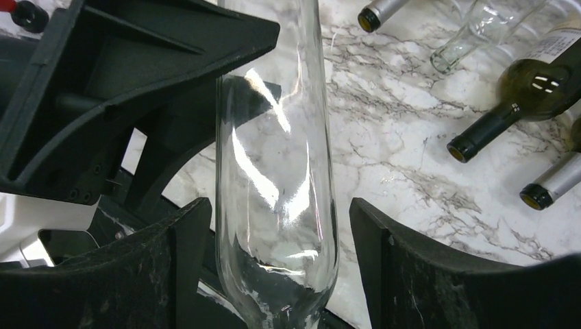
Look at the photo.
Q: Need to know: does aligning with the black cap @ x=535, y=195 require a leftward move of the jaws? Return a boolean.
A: false
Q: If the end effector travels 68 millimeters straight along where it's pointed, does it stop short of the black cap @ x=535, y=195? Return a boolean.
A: true
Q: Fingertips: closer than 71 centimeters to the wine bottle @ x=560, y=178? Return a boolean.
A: true
